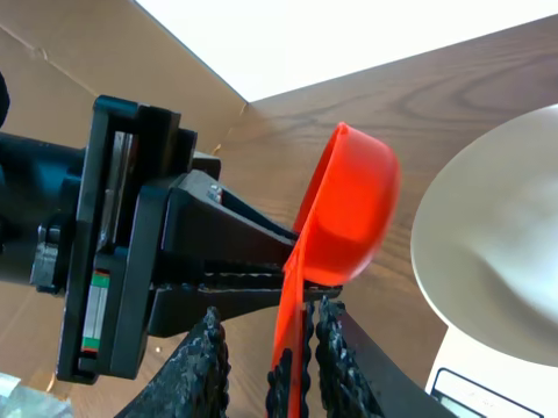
<question>Which has the larger distance to the camera, pixel (210, 109) or pixel (476, 296)?
1: pixel (210, 109)
2: pixel (476, 296)</question>
<answer>1</answer>
<question>Pixel (36, 235) is how far from the camera?
1: 316 mm
2: 72 mm
3: 193 mm
4: 118 mm</question>
<answer>4</answer>
<question>Range to pixel (98, 136)?
1: 225 mm
2: 109 mm</question>
<answer>2</answer>
<question>Say whether pixel (529, 250) is located less than 100 mm from the camera that shot this.
1: No
2: Yes</question>
<answer>1</answer>
